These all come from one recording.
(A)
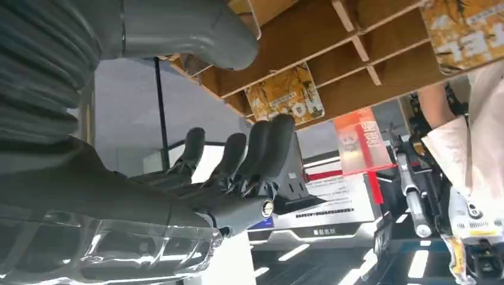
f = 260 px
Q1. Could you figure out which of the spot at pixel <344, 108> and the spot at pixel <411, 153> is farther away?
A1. The spot at pixel <411, 153> is more distant.

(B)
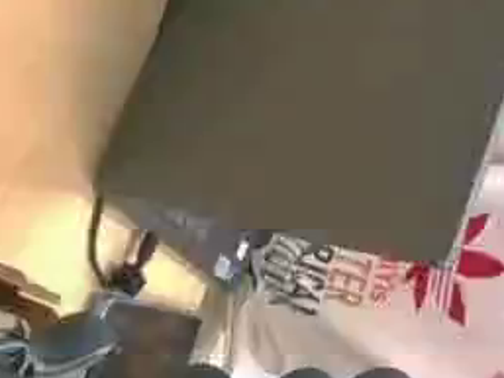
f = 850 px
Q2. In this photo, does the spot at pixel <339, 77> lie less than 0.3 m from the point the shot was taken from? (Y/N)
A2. N.

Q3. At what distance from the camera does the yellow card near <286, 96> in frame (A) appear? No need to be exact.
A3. Depth: 0.19 m.

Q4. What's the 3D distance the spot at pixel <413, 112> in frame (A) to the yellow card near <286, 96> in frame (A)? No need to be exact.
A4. Around 2.26 m.

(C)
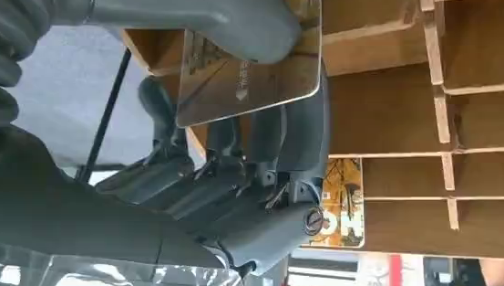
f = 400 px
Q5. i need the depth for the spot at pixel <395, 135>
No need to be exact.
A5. Around 0.15 m.

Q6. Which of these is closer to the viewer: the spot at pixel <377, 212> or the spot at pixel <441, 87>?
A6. The spot at pixel <441, 87> is closer.

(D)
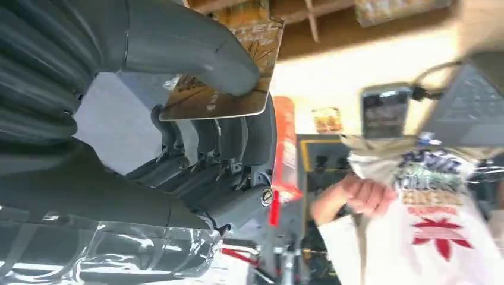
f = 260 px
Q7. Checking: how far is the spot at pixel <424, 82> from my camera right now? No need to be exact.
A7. Looks like 0.42 m.

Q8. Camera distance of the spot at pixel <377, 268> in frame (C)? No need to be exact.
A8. That's 0.43 m.

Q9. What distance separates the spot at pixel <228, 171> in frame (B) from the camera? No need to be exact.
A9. Roughly 0.46 m.

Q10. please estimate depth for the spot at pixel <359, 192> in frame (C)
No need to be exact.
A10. Its depth is about 0.17 m.

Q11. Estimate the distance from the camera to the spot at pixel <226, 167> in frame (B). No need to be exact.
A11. 0.46 m, roughly.

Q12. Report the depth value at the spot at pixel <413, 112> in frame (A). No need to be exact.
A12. Looks like 2.05 m.

